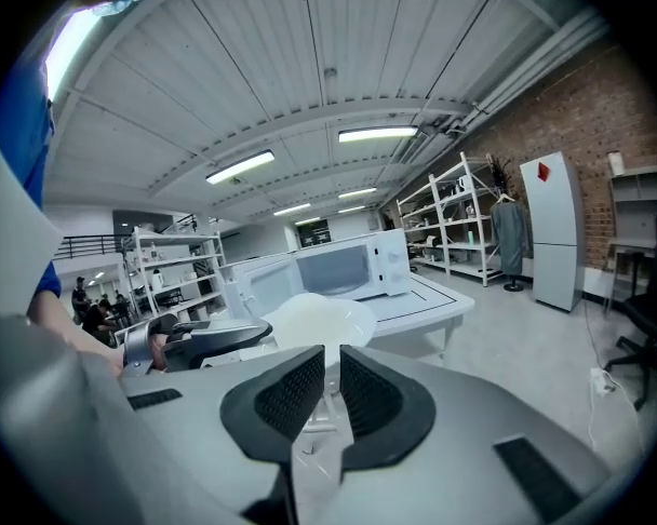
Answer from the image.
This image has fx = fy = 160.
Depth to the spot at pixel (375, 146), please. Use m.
2.88
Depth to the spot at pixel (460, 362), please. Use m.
0.89
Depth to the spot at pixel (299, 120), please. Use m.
1.70
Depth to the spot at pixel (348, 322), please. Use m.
0.17
